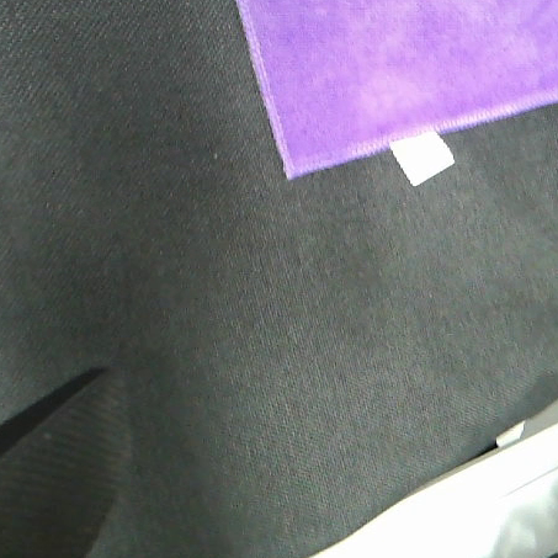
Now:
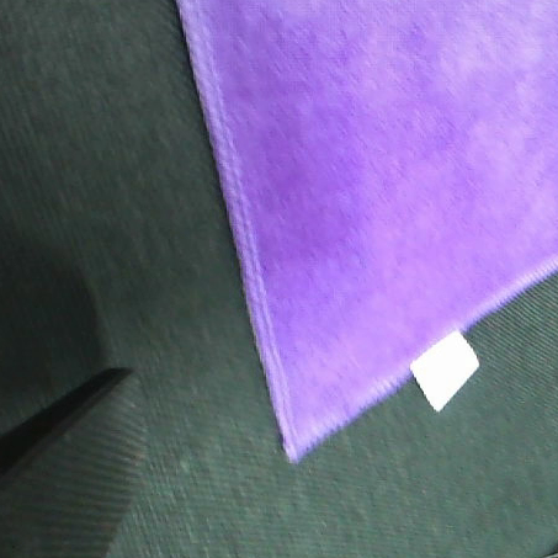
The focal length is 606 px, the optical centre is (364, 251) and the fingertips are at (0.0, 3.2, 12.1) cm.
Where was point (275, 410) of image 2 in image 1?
[276, 144]
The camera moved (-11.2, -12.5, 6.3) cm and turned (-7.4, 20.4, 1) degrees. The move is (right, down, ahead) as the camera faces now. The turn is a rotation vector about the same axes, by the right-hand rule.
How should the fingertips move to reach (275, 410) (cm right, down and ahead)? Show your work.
In image 1: (276, 144)
Lens distortion: small
With the camera's turn undone = (276, 144) rotated by (7.4, -20.4, -1) degrees = (22, 44)
Parallax in y = 44 - 410 = -366 px
Pixels from centre = 44 - 251 = -207 px
Depth = (focal length × move down - pixels from centre × move ahead) / parallax = (606 × (-12.5) - (-207) × 6.3) / (-366) = (-7575 - (-1304.1)) / (-366) = -6270.9 / (-366) = 17.1 cm
Right of the camera = (x - centre x) × depth / focal length = (275 - 364) × 17.1 / 606 = -2.5 cm
Down from the camera = (y - centre y) × depth / focal length = (410 - 251) × 17.1 / 606 = 4.5 cm
Offset = (right, down, depth) - fingertips = (-2.5, 4.5, 17.1) - (0.0, 3.2, 12.1) = (-2.5, 1.3, 5.0) cm
Would the fingertips close on that exact spot? no
